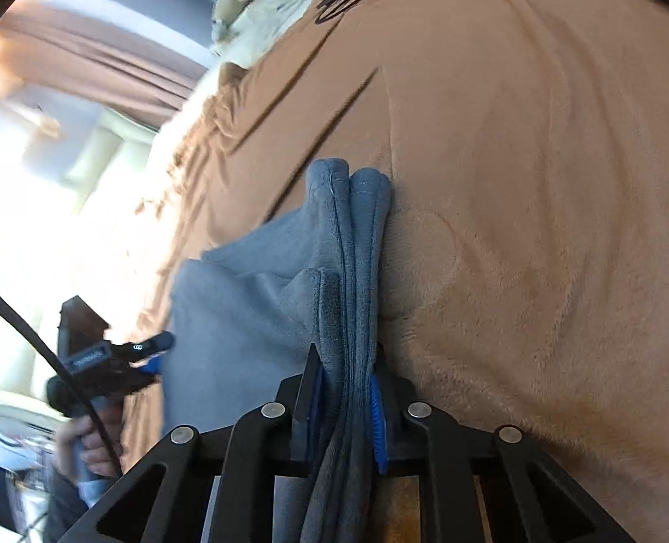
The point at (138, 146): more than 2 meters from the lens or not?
nope
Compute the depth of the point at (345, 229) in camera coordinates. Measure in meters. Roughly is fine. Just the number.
0.13
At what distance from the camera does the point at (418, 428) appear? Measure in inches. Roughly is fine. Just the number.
3
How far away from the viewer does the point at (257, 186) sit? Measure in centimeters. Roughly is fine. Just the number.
28
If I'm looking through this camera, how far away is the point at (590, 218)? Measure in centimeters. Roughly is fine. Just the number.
7
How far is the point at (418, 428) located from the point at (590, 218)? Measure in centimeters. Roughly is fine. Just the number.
9
